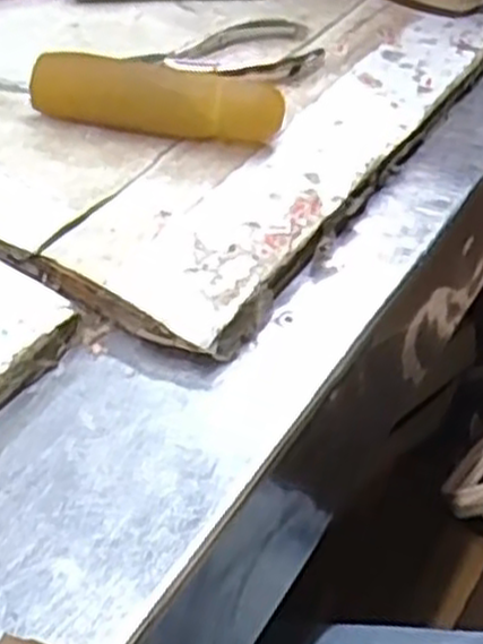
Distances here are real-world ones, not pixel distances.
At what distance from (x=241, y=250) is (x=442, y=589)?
87.0 centimetres

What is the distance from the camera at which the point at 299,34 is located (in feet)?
1.392

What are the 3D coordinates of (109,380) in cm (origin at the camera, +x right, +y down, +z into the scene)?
(-4.5, 2.0, 29.9)

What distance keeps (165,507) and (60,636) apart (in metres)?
0.048

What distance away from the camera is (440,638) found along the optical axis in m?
0.410

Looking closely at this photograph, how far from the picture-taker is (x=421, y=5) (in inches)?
17.71

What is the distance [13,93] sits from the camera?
0.377 m

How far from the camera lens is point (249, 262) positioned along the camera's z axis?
320 mm

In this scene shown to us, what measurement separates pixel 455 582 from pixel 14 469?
90.9 centimetres

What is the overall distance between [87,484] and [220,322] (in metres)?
0.070

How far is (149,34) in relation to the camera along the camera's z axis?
1.412 ft

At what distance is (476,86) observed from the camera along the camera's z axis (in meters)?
0.429

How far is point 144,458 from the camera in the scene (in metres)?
0.280

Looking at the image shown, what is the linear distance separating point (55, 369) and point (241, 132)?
126mm

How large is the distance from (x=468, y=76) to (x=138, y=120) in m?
0.167

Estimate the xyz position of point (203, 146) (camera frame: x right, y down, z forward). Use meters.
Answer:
(-0.016, -0.074, 0.363)

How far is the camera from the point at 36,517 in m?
0.264

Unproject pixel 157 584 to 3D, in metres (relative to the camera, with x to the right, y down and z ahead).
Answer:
(-0.024, 0.075, 0.252)
